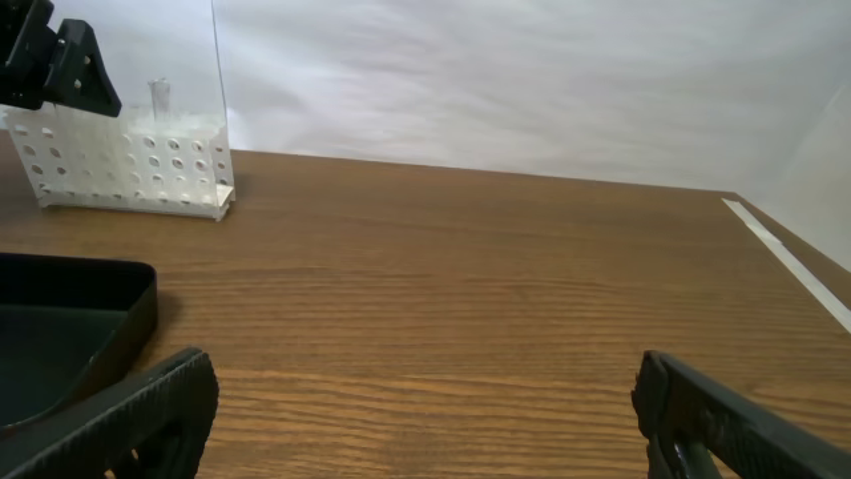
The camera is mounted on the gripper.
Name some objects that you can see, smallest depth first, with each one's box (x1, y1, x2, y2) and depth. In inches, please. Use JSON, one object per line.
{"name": "black tray", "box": [0, 253, 157, 439], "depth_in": 12.1}
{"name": "white perforated plastic rack", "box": [5, 104, 235, 221], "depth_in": 16.2}

